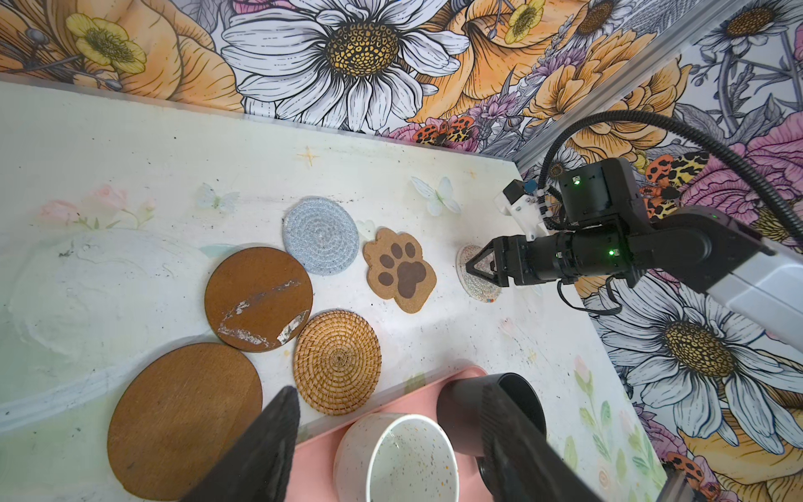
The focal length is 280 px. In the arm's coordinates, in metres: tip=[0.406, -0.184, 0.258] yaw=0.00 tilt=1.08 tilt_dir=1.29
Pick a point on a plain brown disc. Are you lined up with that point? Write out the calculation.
Plain brown disc: at (257, 302)
Going straight down, the gripper lands at: (271, 419)
Gap right in the image ~ -0.037 m
Gap up in the image ~ 0.102 m
Image right, in the arm's axes = (cos(yaw), sin(yaw)) = (cos(0.00), sin(0.00)) = (1.000, 0.000)
Image up, in the arm's axes = (-sin(yaw), cos(yaw)) = (0.000, 1.000)
Move = gap right * image right + gap up * image up = -0.037 * (1.000, 0.000) + 0.102 * (0.000, 1.000) = (-0.037, 0.102) m
Target = tip + move = (0.406, -0.184) + (-0.037, 0.102) = (0.369, -0.082) m
Length of the move = sqrt((-0.037)**2 + 0.102**2) = 0.109 m
Lined up (within 0.02 m)? 0.109 >= 0.02, so no
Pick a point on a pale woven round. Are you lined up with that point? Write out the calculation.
Pale woven round: at (338, 354)
Going straight down, the gripper lands at: (271, 419)
Gap right in the image ~ 0.062 m
Gap up in the image ~ 0.062 m
Image right, in the arm's axes = (cos(yaw), sin(yaw)) = (cos(0.00), sin(0.00)) = (1.000, 0.000)
Image up, in the arm's axes = (-sin(yaw), cos(yaw)) = (0.000, 1.000)
Move = gap right * image right + gap up * image up = 0.062 * (1.000, 0.000) + 0.062 * (0.000, 1.000) = (0.062, 0.062) m
Target = tip + move = (0.406, -0.184) + (0.062, 0.062) = (0.468, -0.122) m
Length of the move = sqrt(0.062**2 + 0.062**2) = 0.088 m
Lined up (within 0.02 m)? 0.088 >= 0.02, so no
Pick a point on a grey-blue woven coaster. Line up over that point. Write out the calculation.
Grey-blue woven coaster: at (322, 237)
Going straight down, the gripper lands at: (271, 419)
Gap right in the image ~ 0.023 m
Gap up in the image ~ 0.199 m
Image right, in the arm's axes = (cos(yaw), sin(yaw)) = (cos(0.00), sin(0.00)) = (1.000, 0.000)
Image up, in the arm's axes = (-sin(yaw), cos(yaw)) = (0.000, 1.000)
Move = gap right * image right + gap up * image up = 0.023 * (1.000, 0.000) + 0.199 * (0.000, 1.000) = (0.023, 0.199) m
Target = tip + move = (0.406, -0.184) + (0.023, 0.199) = (0.429, 0.015) m
Length of the move = sqrt(0.023**2 + 0.199**2) = 0.200 m
Lined up before the move (within 0.02 m)? 0.200 >= 0.02, so no
